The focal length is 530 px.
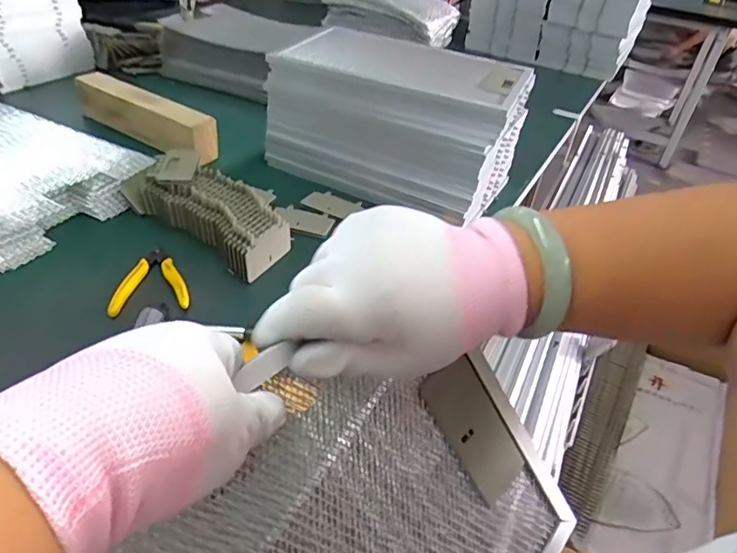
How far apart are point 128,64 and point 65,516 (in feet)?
3.827

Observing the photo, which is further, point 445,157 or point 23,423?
point 445,157

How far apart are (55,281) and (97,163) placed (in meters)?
0.176

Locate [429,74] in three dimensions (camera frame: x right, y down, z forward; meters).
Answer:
(0.096, -0.317, 0.837)

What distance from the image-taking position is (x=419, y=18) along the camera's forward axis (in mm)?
1362

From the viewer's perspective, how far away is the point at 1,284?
573mm

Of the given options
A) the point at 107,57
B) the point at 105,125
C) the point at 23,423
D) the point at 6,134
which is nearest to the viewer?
the point at 23,423

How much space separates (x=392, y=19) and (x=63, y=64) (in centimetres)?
80.0

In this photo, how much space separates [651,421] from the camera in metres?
0.917

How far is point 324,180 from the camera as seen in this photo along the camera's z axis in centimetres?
81.2

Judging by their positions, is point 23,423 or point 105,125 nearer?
point 23,423

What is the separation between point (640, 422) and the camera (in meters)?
0.916

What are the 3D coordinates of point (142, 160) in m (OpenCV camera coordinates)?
(-0.295, -0.152, 0.697)

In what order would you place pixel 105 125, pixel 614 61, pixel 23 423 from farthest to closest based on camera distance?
pixel 614 61 > pixel 105 125 > pixel 23 423

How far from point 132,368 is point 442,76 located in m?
0.755

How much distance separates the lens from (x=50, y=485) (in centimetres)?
12.8

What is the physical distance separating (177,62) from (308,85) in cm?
53.0

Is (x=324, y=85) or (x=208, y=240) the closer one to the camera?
(x=208, y=240)

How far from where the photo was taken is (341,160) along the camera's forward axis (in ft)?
2.551

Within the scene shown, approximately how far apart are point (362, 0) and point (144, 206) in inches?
39.95

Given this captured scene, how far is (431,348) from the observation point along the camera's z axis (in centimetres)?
25.8

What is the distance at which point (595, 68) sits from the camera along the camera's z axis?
141.0cm

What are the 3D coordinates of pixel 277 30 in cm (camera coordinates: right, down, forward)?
(-21.0, -56.7, 123.3)
